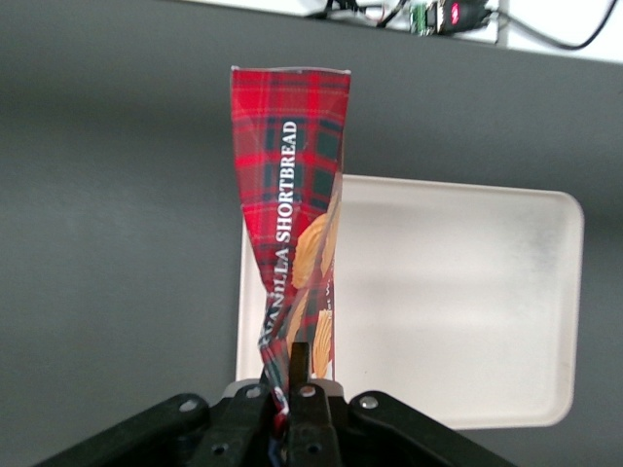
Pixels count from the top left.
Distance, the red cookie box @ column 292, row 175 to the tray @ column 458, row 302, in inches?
About 14.0 inches apart.
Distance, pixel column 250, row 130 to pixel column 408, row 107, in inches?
About 12.9 inches apart.
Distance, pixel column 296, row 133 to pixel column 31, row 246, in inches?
About 13.4 inches apart.
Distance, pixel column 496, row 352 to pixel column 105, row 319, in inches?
About 16.5 inches apart.
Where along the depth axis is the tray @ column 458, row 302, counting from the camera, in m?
Close to 0.423 metres.
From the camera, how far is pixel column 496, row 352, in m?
It's roughly 0.433 metres from the lens.
